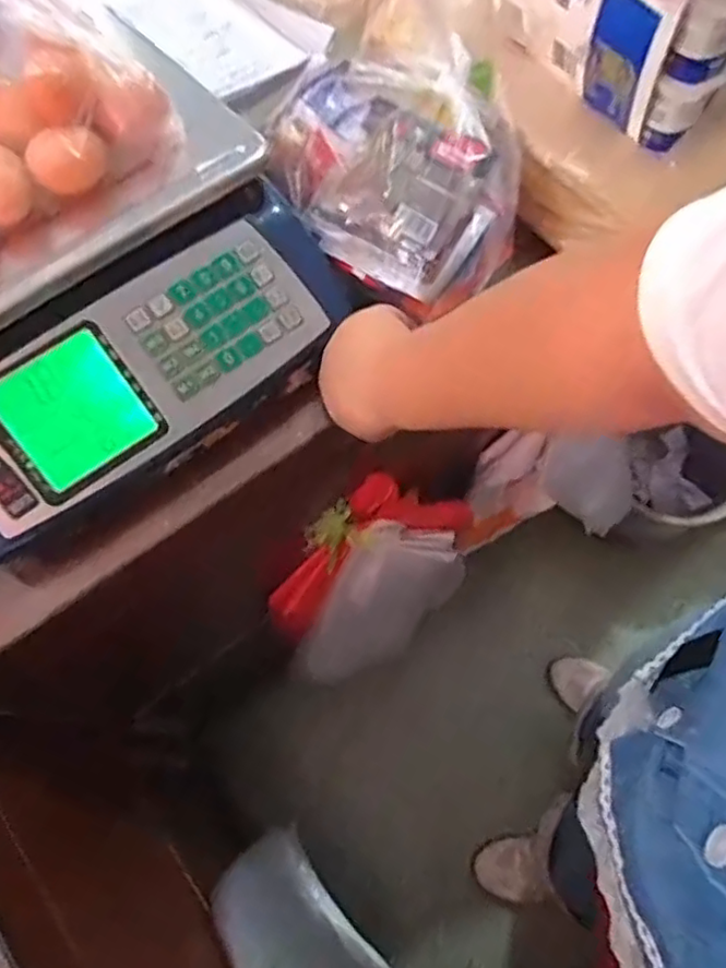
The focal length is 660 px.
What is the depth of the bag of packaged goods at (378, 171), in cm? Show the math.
Opposite edges: (424, 63), (424, 318)
True size ≈ 21.0 cm
Size in pixels = 318 - 63 = 255 px
Distance from the camera = focal length · true size / size in pixels = 660 · 21.0 / 255 = 54.4 cm
